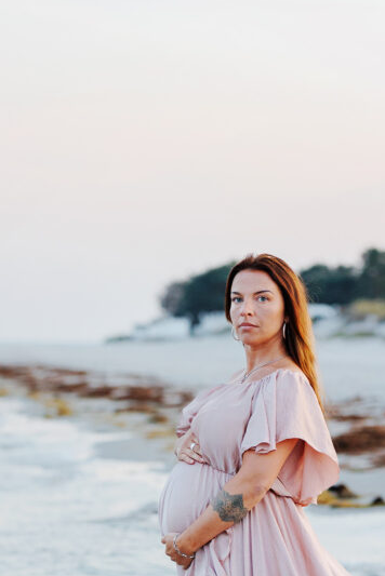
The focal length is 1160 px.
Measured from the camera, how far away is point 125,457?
1651cm

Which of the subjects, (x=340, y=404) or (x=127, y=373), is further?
(x=127, y=373)

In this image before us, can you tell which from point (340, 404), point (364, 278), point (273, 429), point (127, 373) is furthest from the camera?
point (364, 278)

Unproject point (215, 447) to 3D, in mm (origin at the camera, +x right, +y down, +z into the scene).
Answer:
(76, 518, 3724)

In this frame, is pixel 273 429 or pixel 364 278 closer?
pixel 273 429

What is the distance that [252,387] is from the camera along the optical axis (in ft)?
12.2

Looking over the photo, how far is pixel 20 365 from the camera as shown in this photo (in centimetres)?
5615

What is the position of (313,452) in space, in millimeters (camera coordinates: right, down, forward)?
(385, 524, 3677)

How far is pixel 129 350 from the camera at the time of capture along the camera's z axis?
253 feet

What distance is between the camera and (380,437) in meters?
16.7

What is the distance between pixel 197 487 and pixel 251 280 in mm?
709

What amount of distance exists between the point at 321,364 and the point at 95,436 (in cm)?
2085

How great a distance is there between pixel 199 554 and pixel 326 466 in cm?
50

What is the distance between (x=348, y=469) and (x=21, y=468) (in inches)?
183

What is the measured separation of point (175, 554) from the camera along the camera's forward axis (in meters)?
3.73

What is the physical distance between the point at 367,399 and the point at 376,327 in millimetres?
28566

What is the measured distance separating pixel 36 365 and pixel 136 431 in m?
36.1

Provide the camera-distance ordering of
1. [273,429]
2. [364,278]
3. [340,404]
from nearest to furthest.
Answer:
[273,429] → [340,404] → [364,278]

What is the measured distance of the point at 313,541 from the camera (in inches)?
143

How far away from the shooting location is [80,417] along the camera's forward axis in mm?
23735

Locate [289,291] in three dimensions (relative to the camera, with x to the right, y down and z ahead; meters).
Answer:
(0.32, 0.01, 3.85)

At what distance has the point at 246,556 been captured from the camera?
3.57 m

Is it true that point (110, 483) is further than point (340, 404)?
No
